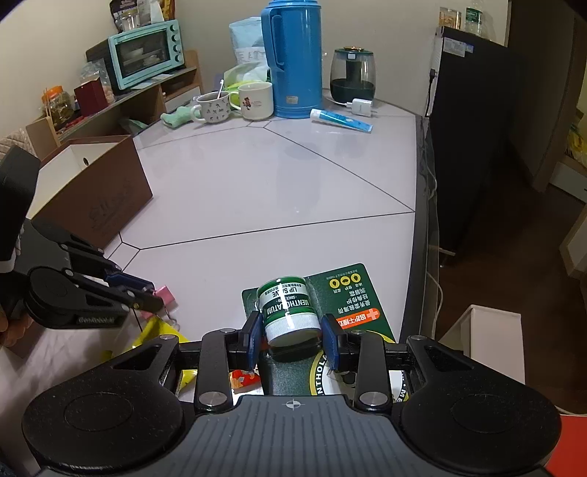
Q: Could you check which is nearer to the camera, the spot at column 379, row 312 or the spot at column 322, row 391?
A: Closer: the spot at column 322, row 391
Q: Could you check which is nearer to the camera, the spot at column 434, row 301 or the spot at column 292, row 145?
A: Closer: the spot at column 434, row 301
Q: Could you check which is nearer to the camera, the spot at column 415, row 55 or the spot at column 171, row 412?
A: Closer: the spot at column 171, row 412
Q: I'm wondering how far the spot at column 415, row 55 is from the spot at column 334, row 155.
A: I get 86.0 centimeters.
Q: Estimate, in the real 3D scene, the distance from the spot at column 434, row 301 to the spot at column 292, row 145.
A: Estimated: 38.8 centimeters.
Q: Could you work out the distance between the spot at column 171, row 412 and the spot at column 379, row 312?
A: The distance is about 13.4 centimeters.
